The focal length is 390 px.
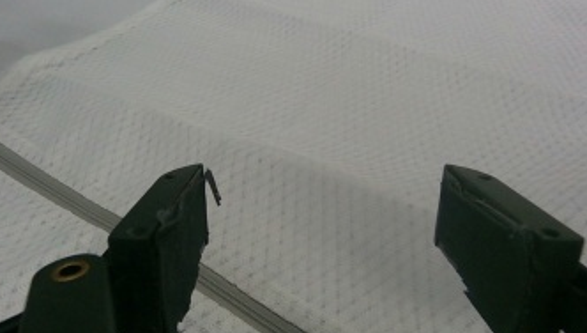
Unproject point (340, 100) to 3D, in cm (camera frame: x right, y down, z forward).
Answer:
(3.2, -4.5, 26.1)

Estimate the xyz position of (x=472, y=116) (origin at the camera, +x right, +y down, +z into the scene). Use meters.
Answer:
(0.115, -0.032, 0.247)

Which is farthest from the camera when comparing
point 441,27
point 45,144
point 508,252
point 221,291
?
point 441,27

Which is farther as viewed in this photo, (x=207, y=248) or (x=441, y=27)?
(x=441, y=27)

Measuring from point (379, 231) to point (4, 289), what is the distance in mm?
179

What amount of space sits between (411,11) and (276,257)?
0.843 ft

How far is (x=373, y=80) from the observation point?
27.3cm

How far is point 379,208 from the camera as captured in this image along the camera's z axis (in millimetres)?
204

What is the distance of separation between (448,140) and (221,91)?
15.3 centimetres

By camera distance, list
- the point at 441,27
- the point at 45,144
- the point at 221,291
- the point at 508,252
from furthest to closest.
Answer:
the point at 441,27, the point at 45,144, the point at 221,291, the point at 508,252

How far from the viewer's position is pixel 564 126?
23.8cm

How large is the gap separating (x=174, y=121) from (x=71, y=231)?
0.09 metres

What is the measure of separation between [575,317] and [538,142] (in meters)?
0.20

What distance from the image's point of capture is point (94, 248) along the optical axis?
18.8 centimetres

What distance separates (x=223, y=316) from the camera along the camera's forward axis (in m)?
0.17

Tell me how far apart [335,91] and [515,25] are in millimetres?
172

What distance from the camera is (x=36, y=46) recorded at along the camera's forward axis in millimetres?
310

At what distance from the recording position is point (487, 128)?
0.24m

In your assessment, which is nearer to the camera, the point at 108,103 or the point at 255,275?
the point at 255,275

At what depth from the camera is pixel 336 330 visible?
0.16 meters

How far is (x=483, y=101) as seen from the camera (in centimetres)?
25.5

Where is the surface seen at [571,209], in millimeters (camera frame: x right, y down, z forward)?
(144, 22, 198)
